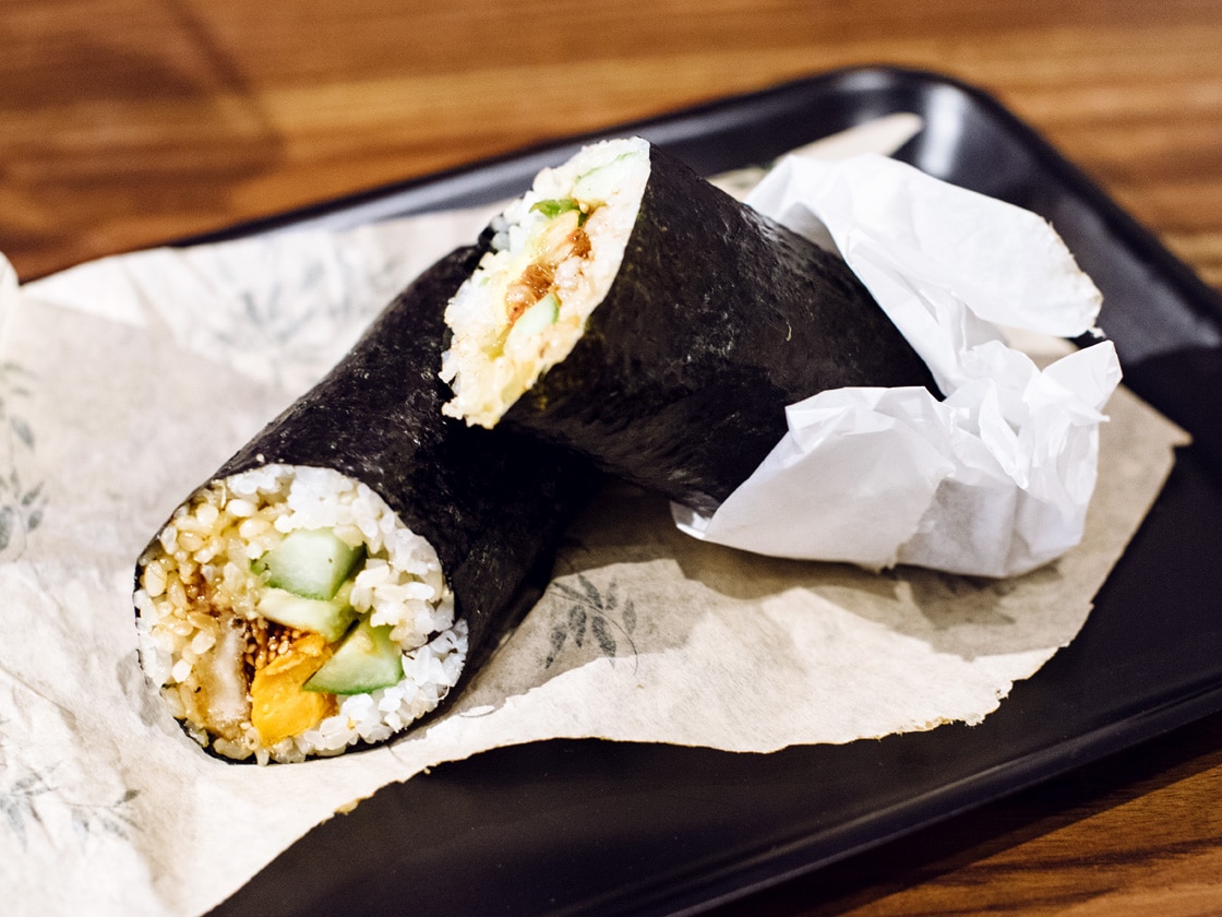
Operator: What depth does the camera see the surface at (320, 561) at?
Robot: 0.211 m.
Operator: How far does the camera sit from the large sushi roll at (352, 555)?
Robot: 0.215 m.
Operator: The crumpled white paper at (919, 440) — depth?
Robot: 0.229 m.
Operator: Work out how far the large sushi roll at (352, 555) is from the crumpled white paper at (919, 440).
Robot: 0.093 m.
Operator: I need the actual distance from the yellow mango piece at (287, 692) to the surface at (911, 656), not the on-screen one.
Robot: 0.101 m.
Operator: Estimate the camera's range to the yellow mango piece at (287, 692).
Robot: 0.212 m.
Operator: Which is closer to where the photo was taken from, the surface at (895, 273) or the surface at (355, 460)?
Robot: The surface at (355, 460).
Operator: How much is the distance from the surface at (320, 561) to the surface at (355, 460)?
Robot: 0.016 m.
